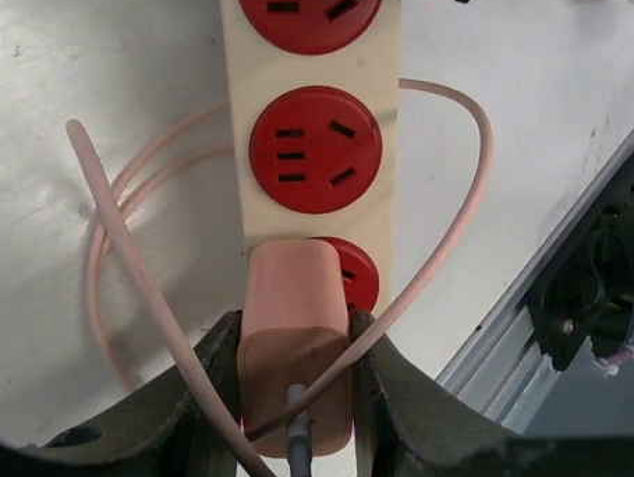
**Can you tell me whether the surface at (142, 430) or the surface at (602, 215) is closer to the camera? Answer in a sentence.**
Checking the surface at (142, 430) against the surface at (602, 215), the one with less depth is the surface at (142, 430).

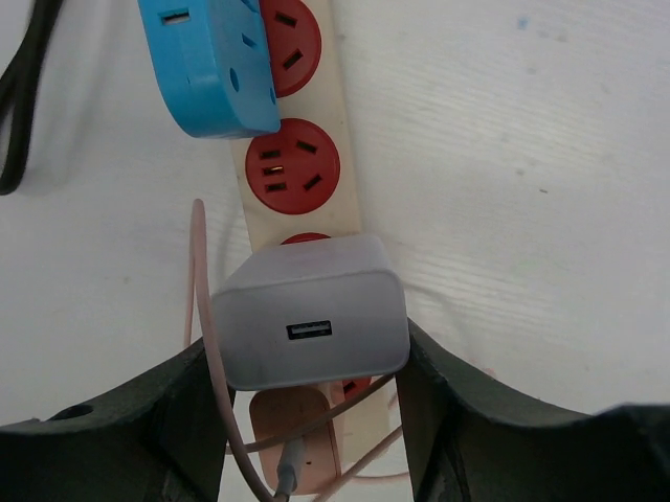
**Can you tell me whether the surface at (463, 485) or the surface at (646, 207) is closer to the camera? Answer in a sentence.**
Checking the surface at (463, 485) against the surface at (646, 207), the one with less depth is the surface at (463, 485).

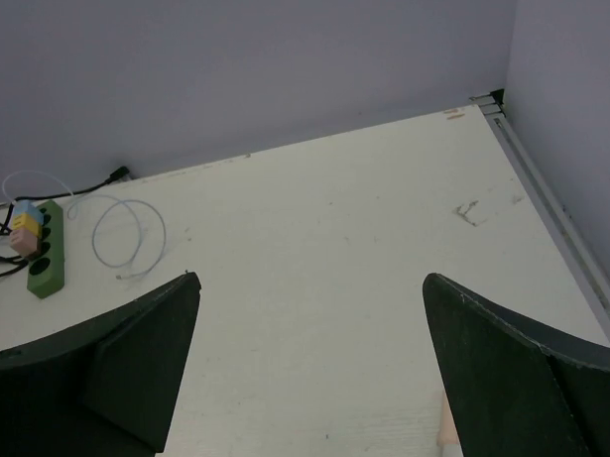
**Can you tell me whether the surface at (510, 335) or the surface at (174, 441) is closer to the camera? Answer in a sentence.**
Checking the surface at (510, 335) against the surface at (174, 441), the one with less depth is the surface at (510, 335).

